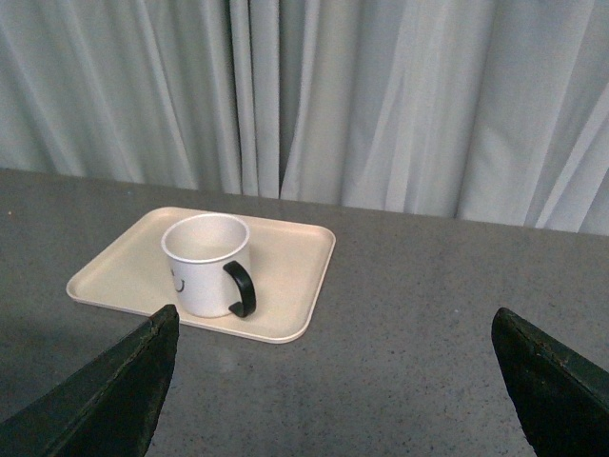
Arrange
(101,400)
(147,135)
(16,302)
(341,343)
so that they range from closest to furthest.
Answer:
(101,400)
(341,343)
(16,302)
(147,135)

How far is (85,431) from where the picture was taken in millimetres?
63

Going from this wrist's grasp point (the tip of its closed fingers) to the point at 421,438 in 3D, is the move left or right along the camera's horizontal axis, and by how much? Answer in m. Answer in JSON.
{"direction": "right", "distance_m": 0.088}

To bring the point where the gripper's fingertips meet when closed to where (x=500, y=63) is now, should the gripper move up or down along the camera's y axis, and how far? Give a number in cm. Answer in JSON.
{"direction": "up", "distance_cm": 23.4}

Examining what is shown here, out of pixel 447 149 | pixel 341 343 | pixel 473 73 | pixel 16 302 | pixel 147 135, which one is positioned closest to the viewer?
pixel 341 343

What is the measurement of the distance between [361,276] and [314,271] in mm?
61

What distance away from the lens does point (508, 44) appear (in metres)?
0.453

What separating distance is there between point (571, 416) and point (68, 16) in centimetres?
74.8

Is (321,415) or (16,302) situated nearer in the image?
(321,415)

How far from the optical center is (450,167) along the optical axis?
58.9 centimetres

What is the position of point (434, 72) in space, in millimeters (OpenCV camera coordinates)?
(171, -212, 498)

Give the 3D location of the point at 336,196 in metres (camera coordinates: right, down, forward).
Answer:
(0.055, -0.064, 0.665)

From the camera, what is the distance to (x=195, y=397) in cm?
34.4

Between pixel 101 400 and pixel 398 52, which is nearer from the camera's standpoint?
pixel 101 400

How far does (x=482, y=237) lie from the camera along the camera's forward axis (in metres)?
0.568

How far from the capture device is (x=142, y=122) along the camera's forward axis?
0.681 metres

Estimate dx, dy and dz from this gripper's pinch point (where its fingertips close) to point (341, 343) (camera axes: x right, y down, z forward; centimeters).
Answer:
(3.0, 9.3, 29.7)

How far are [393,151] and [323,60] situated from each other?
167mm

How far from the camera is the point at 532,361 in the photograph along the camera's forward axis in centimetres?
8.3

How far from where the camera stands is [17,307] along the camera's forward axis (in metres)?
0.447

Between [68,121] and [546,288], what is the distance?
2.804ft

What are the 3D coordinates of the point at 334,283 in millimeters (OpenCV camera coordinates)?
(37, 63, 480)

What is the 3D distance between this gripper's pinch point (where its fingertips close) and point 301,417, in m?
0.266

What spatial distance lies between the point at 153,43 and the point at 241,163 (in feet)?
0.740

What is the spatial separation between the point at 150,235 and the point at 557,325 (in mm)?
549

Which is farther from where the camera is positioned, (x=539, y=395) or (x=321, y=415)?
(x=321, y=415)

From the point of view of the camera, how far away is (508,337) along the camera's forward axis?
3.62 inches
